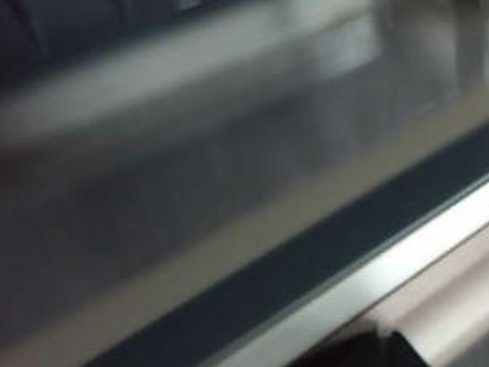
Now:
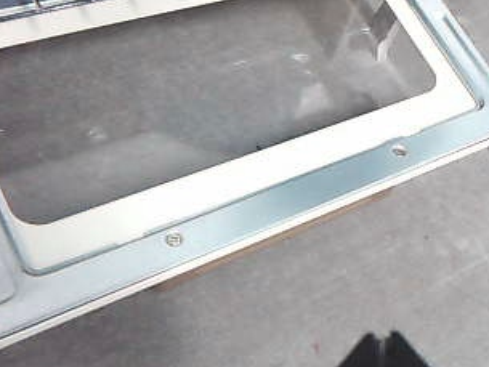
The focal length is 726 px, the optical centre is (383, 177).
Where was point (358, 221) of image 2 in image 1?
out of view
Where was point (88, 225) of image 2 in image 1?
out of view
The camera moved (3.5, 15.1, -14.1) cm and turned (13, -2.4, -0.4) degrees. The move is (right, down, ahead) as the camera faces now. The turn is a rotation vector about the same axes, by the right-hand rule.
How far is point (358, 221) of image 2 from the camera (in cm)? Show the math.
Match in image 1: out of view, so can't triangulate
Depth by eye: about 39.6 cm
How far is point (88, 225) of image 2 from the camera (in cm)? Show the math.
Match in image 1: out of view, so can't triangulate
Depth by eye: about 30.2 cm
